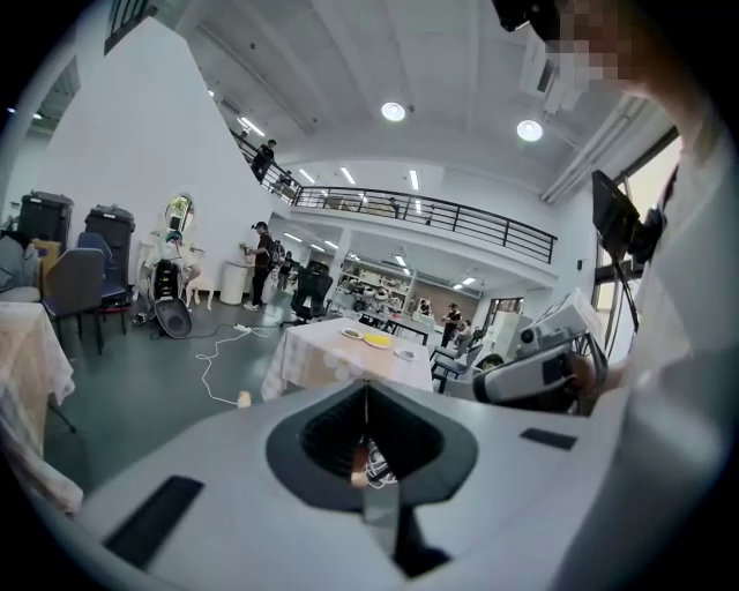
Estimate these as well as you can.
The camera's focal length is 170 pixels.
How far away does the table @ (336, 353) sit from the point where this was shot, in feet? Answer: 2.3
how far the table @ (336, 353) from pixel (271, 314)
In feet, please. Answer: 8.9
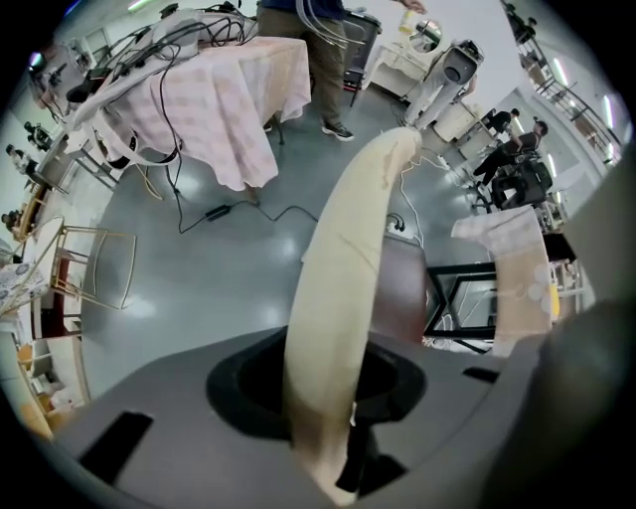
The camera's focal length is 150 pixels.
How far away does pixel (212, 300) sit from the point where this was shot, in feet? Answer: 2.0
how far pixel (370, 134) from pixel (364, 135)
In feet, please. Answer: 0.3
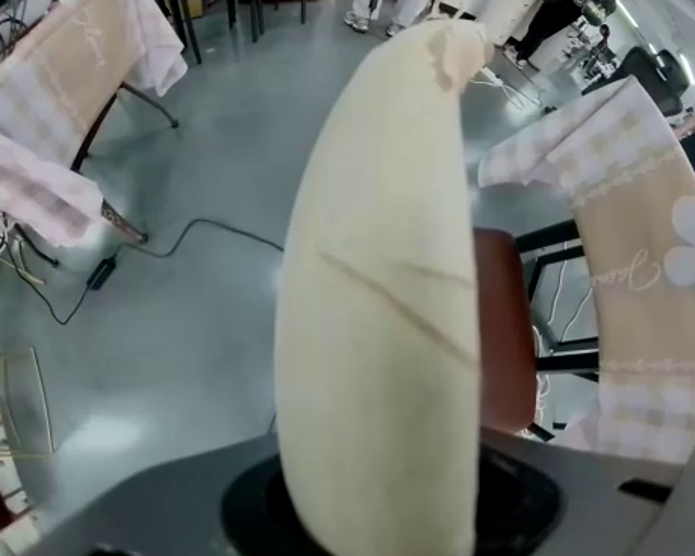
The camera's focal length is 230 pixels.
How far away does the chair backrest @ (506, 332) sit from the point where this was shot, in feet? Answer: 1.0
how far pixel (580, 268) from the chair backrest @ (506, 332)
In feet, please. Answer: 4.2
